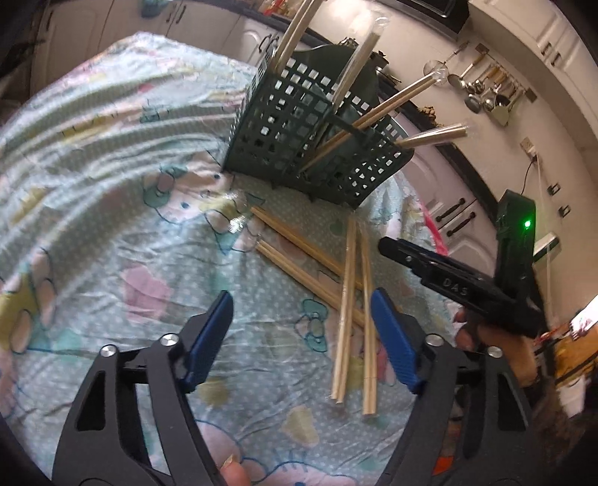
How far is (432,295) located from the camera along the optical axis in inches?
11.65

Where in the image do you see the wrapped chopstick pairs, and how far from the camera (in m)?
(347, 299), 0.184 m

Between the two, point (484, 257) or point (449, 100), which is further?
point (449, 100)

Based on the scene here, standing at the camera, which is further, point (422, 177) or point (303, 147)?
point (422, 177)

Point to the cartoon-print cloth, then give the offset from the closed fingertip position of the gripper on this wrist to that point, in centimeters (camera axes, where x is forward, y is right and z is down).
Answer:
(111, 224), offset (-1.5, -12.3, -4.4)

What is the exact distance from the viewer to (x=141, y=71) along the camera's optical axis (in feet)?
0.740

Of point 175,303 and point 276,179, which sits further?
point 276,179

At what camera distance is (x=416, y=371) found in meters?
0.061

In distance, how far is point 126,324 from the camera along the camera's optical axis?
94 mm

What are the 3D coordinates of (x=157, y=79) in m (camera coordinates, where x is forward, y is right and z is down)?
(0.229, -0.205, -0.232)

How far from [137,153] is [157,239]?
0.093 metres

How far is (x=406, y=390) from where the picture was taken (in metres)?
0.170

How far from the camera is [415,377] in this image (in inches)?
2.31

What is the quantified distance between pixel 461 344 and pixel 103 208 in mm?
311

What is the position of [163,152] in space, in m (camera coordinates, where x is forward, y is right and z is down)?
(0.173, -0.123, -0.078)

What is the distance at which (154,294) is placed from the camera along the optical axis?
114mm

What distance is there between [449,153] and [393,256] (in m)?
0.600

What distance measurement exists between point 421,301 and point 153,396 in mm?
306

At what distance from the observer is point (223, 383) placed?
0.107m
